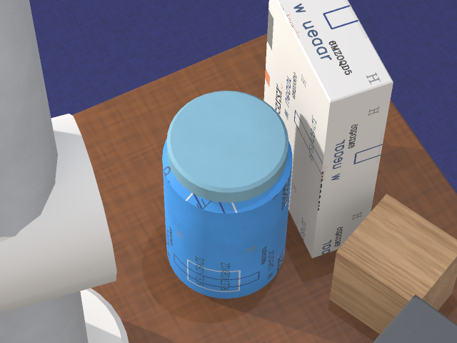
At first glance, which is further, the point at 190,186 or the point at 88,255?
the point at 190,186

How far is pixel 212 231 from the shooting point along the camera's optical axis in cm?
91.2

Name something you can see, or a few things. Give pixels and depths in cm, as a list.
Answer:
- jar (226, 194): 88.0 cm
- box (327, 114): 86.6 cm

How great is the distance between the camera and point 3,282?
2.486ft

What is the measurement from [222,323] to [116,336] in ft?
0.255

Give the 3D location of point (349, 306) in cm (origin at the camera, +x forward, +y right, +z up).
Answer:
(97.8, 7.7, -8.6)

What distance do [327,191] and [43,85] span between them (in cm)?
26.8

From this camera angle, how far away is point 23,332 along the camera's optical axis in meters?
0.825

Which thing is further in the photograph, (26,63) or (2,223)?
(2,223)

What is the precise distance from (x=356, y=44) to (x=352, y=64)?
0.014 metres

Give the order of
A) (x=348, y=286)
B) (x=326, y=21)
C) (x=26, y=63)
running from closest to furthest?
1. (x=26, y=63)
2. (x=326, y=21)
3. (x=348, y=286)

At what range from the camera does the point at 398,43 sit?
7.109 feet

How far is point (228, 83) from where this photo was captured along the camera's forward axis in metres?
1.079

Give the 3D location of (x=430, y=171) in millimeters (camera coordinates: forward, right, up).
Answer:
(1042, 137, 0)

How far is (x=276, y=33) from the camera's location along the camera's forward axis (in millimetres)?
914

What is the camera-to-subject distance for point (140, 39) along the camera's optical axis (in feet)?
7.105

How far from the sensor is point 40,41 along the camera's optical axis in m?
2.163

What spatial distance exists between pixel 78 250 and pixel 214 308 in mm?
240
